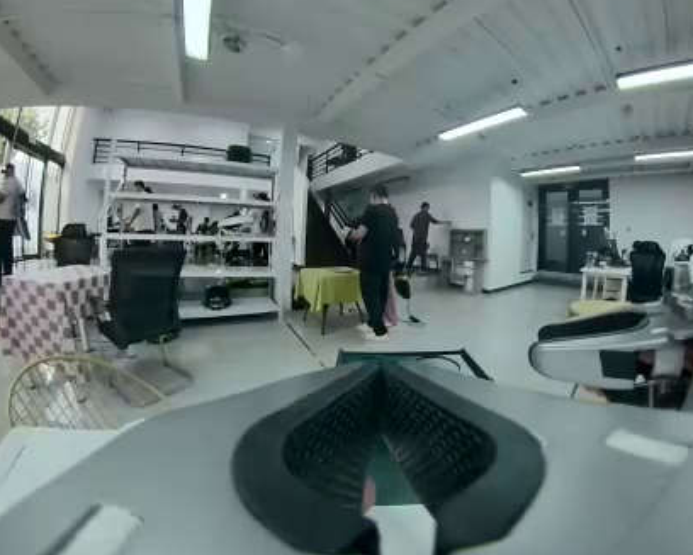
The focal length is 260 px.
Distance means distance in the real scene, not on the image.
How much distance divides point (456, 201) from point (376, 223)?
3599mm

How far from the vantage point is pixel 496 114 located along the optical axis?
85.21 inches

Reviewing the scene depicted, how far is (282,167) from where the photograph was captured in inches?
130.75

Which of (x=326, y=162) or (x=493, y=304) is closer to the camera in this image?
(x=493, y=304)

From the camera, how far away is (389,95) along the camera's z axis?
272.8 cm

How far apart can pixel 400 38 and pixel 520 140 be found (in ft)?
10.294

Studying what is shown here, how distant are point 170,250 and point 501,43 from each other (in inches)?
125.96

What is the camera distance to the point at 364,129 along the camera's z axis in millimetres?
3854

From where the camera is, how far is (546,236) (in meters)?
5.385

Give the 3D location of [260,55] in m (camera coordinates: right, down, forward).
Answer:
(-0.967, -2.234, 2.013)

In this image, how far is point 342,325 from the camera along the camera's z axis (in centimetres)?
317.4

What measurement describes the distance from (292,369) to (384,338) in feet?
3.536

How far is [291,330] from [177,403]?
1534 mm

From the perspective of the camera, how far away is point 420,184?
582.2 centimetres

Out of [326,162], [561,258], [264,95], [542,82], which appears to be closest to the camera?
[542,82]

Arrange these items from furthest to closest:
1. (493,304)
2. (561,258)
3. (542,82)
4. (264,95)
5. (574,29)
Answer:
(561,258)
(493,304)
(264,95)
(542,82)
(574,29)

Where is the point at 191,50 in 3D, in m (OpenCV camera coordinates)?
(-1.334, -1.749, 1.433)

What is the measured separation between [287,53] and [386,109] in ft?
6.092

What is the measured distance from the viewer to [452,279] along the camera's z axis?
17.643ft

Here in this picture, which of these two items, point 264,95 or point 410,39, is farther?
point 264,95

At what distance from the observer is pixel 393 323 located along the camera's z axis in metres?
3.144

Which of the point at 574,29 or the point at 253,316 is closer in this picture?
the point at 574,29

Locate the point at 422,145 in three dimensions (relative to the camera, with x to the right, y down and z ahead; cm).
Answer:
(141.1, -251.8, 430.6)
